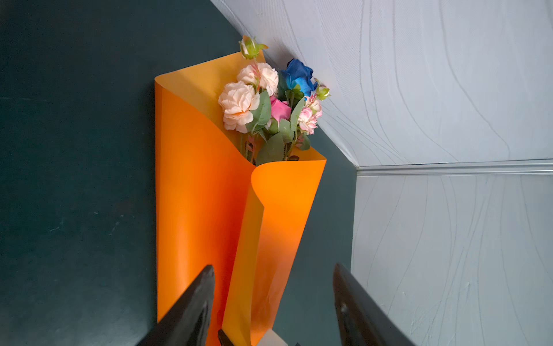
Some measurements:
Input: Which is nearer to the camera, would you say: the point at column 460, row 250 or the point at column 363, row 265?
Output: point at column 460, row 250
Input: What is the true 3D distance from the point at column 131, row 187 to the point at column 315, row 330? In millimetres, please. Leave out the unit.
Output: 516
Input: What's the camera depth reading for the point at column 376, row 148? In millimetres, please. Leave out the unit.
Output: 621
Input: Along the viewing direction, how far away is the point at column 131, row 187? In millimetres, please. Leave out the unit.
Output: 206
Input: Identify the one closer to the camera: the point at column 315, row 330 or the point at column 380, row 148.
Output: point at column 315, row 330
